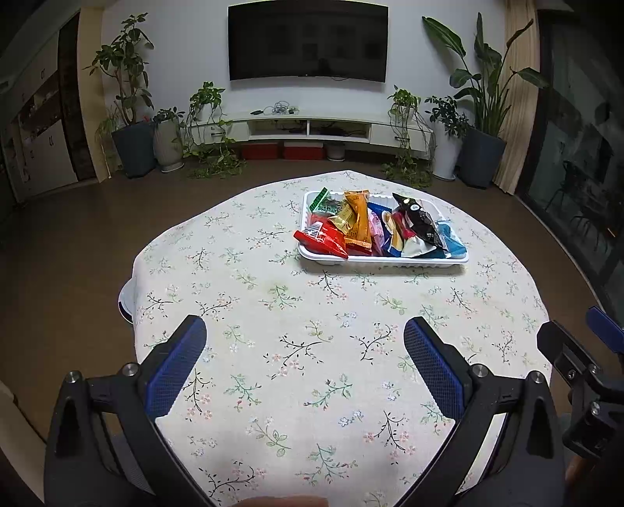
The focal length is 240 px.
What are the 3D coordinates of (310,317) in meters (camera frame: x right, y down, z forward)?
(0.007, 0.080, 0.282)

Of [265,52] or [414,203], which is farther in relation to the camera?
[265,52]

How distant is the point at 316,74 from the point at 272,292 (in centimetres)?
201.8

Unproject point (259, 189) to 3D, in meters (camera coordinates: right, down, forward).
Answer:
(-0.102, -0.141, 0.539)

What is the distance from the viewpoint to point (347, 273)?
33.9 centimetres

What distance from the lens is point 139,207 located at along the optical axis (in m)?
1.468

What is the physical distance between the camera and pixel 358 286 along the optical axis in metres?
0.320

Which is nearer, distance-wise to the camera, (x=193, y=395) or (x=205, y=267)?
(x=193, y=395)

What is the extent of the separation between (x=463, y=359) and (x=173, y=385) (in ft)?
0.355

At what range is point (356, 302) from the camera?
0.979 feet

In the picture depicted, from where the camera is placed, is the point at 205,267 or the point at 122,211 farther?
the point at 122,211

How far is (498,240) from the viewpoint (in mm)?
406

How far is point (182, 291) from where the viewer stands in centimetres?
30.4

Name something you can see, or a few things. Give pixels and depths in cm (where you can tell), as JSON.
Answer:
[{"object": "wall TV", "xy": [308, 39]}, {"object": "glass door", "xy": [577, 156]}, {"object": "floral cloth", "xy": [296, 320], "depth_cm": 27.9}, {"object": "white tray", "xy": [390, 261], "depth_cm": 31.9}, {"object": "white TV bench", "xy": [312, 125], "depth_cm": 182.2}]

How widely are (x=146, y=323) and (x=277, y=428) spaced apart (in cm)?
21.1

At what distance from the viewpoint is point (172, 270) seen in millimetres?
334

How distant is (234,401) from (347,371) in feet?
0.393

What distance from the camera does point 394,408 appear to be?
0.627 feet
